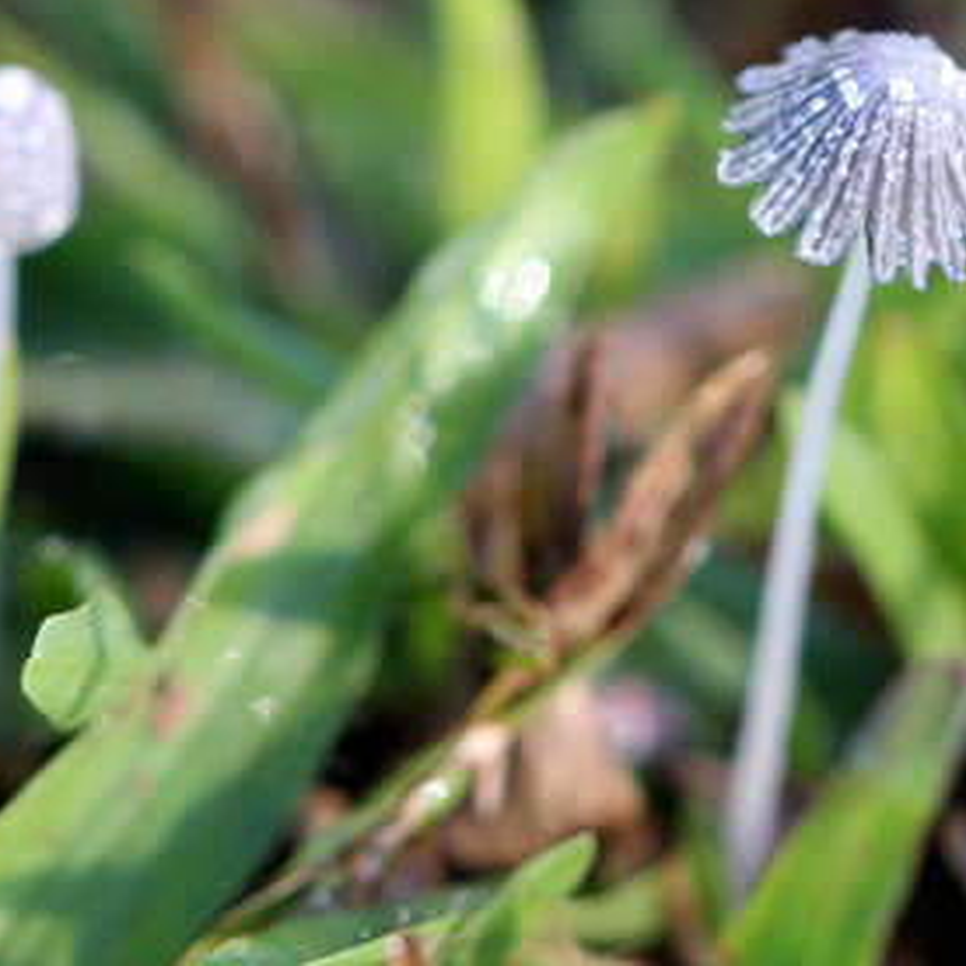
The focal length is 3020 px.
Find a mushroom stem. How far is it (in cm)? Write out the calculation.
Location: (789, 596)
Opposite edges: (733, 897), (859, 239)
Apparent size = sqrt((859 - 733)^2 + (897 - 239)^2) = 670 px
True size: about 2.4 cm
Depth = focal length * true size / apparent size = 3020 * 2.4 / 670 = 10.8 cm
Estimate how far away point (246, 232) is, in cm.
14.7
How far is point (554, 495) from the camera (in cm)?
11.5
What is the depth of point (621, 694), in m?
0.122
